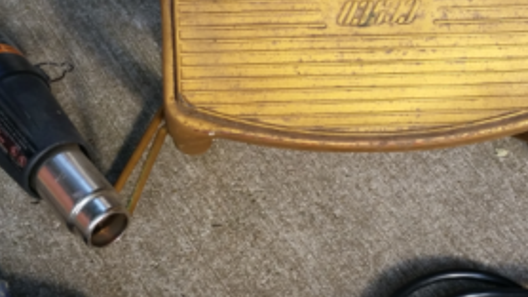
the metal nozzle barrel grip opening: 4cm
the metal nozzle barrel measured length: 7cm
